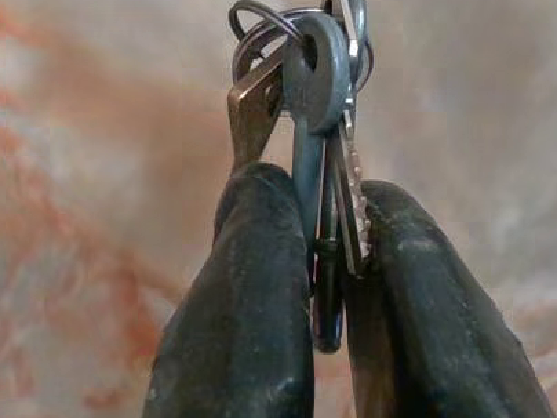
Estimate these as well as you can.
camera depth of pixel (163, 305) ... 235 mm
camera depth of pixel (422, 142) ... 177 mm
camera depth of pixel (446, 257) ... 71 mm
